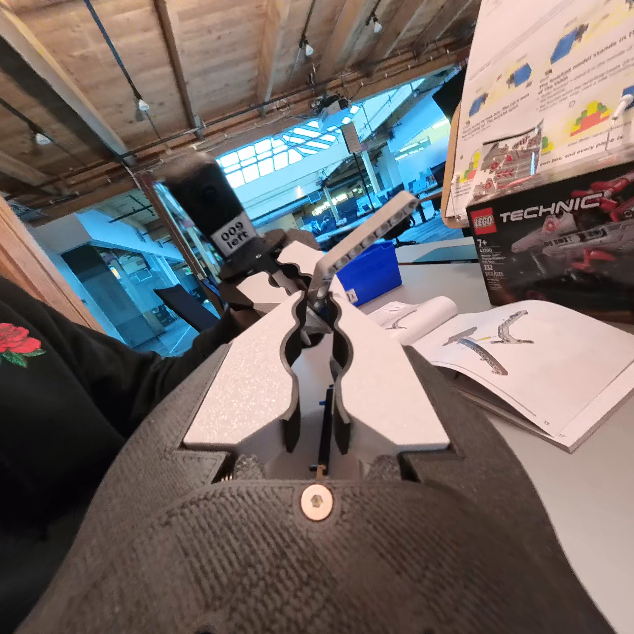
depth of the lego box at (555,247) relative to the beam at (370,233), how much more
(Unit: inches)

5.4 in.

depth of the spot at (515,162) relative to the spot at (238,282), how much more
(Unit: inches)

6.6 in.

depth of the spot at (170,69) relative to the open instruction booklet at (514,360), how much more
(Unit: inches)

123.4 in.

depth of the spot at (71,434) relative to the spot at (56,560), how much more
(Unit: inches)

2.5 in.

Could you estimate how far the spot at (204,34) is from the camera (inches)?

121.7 in.

